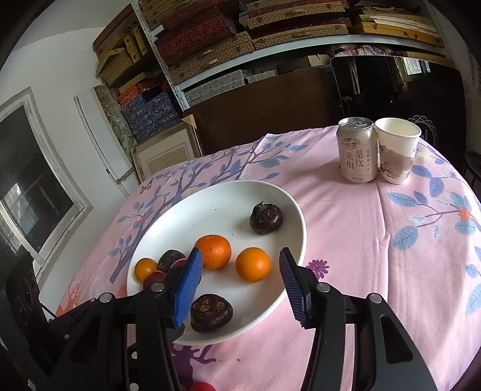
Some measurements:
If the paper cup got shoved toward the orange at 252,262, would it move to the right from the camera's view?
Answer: no
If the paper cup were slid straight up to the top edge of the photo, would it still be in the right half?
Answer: yes
